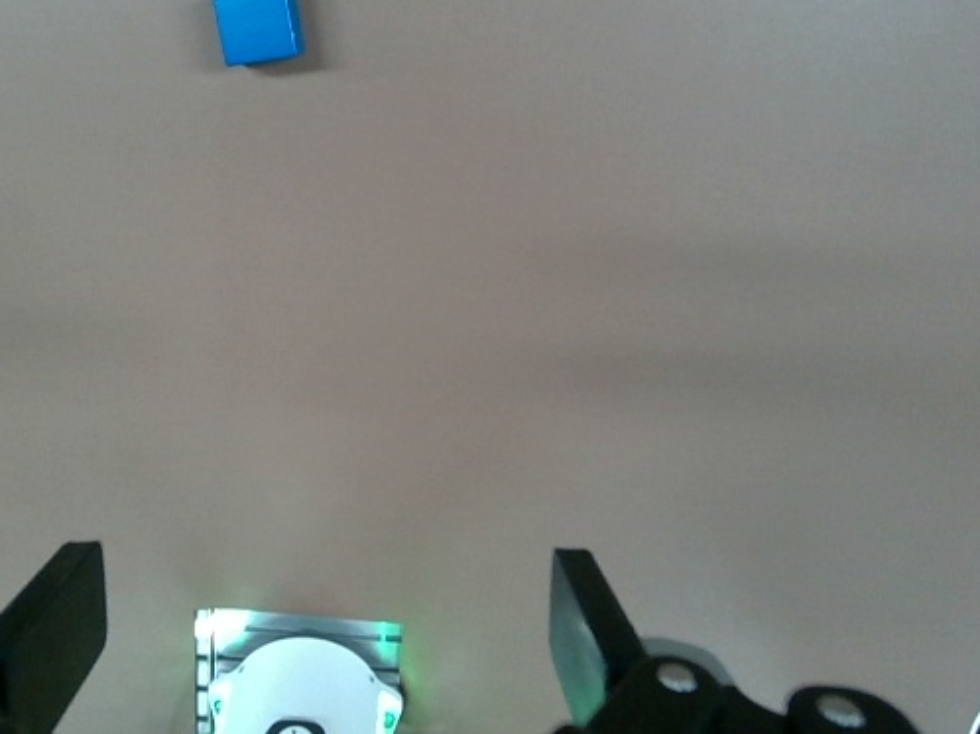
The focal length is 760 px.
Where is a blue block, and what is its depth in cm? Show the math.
Pixel: (256, 14)
Opposite edges: (219, 29), (297, 16)
Apparent size = √((297 - 219)² + (29 - 16)²) = 79 px
Actual size ≈ 5.3 cm
Depth = focal length · actual size / apparent size = 760 · 5.3 / 79 = 51.0 cm
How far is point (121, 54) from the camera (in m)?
0.56
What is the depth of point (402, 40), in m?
0.55
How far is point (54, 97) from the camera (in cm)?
56.9
